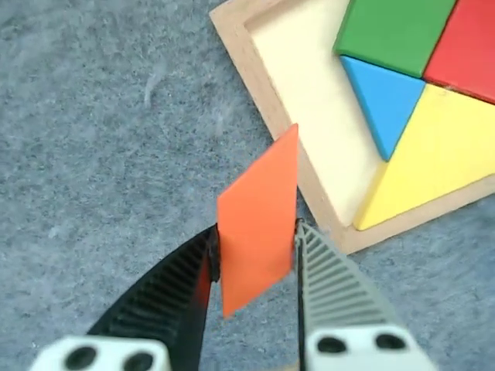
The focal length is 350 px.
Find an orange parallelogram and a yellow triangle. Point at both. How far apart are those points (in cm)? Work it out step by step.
Orange parallelogram: at (257, 208), depth ≈ 12.4 cm
Yellow triangle: at (444, 152), depth ≈ 14.5 cm
Gap across the image ≈ 8.1 cm
Depth gap = 14.5 - 12.4 = 2.1 cm
Total distance = √(gap across the image² + depth gap²) = √(8.1² + 2.1²) = 8.4 cm
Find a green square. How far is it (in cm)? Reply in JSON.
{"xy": [389, 34], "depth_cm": 12.9}
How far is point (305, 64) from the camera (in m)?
0.141
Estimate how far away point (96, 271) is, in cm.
18.0
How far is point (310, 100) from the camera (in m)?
0.146
